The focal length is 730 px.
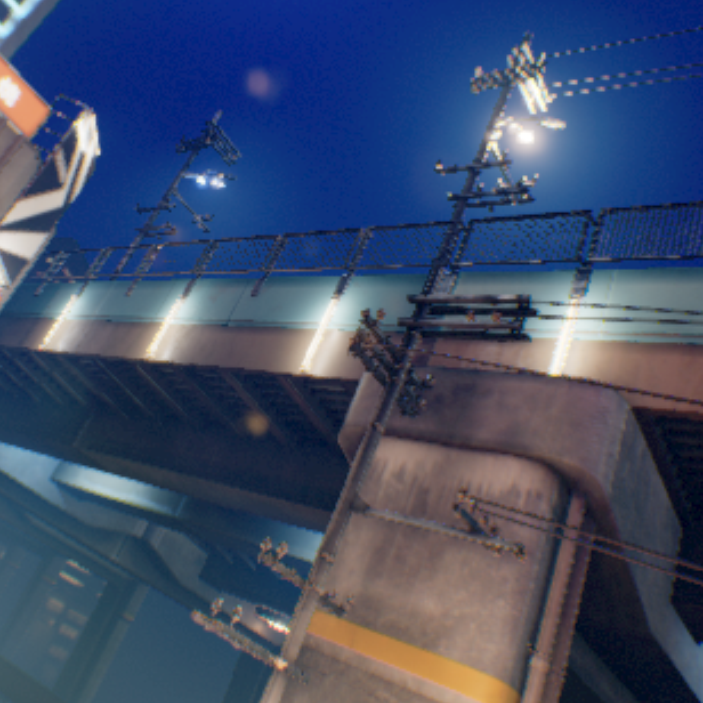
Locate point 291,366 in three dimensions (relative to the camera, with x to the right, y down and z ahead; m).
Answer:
(-1.35, 0.26, 15.28)

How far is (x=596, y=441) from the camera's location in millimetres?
10604

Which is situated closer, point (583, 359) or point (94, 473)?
point (583, 359)

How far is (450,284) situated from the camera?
14360mm

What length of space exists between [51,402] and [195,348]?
11.0 metres

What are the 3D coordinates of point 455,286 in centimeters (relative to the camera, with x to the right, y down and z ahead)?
(189, -131, 1431)

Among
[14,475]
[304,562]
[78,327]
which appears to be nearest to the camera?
[78,327]

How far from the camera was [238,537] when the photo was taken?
25.2m

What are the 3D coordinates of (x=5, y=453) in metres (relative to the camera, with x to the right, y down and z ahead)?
(-14.93, 4.31, 30.20)

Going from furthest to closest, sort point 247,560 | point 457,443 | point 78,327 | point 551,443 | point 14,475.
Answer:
point 247,560 → point 14,475 → point 78,327 → point 457,443 → point 551,443

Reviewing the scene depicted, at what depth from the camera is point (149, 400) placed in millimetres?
21338

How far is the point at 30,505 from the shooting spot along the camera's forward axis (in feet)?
108

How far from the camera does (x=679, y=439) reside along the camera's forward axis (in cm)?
1213

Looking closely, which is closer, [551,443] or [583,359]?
[551,443]

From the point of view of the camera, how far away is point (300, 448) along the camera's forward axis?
1863cm

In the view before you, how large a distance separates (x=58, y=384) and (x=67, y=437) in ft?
6.45

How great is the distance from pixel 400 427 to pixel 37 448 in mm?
19827

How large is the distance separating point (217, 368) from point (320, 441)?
3414 mm

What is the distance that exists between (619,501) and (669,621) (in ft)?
11.1

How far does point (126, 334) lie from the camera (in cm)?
1908

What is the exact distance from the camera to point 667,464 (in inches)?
486

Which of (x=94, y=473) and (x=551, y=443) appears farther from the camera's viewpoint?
(x=94, y=473)

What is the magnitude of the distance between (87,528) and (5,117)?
2523 centimetres
